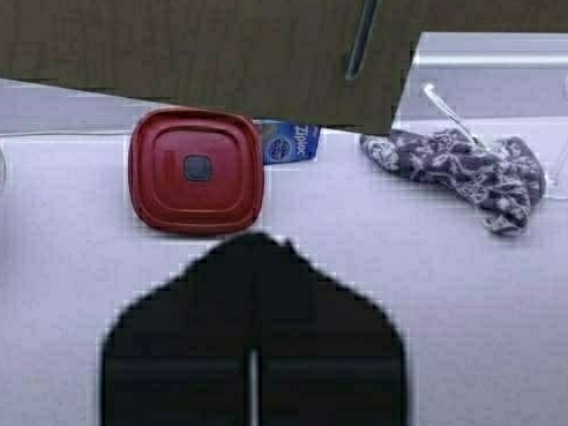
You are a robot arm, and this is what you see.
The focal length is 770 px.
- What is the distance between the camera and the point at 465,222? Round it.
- 85 centimeters.
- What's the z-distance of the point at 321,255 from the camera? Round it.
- 77 centimeters.
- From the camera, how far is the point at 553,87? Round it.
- 104 centimeters.
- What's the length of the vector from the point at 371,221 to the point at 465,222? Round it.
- 11 centimeters.
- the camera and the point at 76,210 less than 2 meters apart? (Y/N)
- Y.
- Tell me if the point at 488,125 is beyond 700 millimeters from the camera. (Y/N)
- Y.
